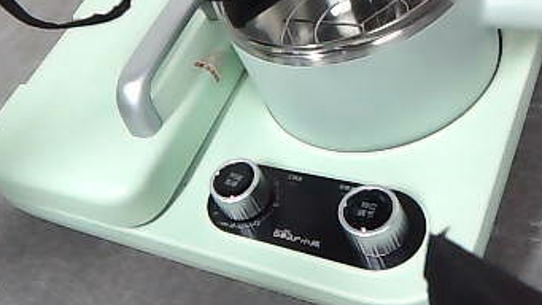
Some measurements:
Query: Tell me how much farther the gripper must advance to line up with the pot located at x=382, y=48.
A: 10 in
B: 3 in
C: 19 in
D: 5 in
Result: A
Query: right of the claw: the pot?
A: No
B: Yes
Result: B
